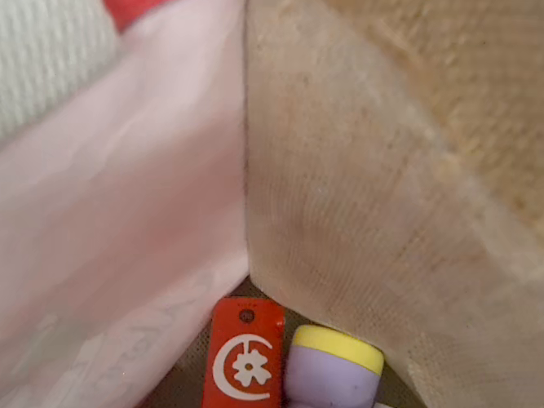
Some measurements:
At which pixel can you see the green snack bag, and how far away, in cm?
Green snack bag not visible
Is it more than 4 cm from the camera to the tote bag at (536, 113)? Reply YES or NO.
YES
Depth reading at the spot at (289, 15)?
~11.1 cm
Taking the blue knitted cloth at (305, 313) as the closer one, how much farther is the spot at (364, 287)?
Not in frame
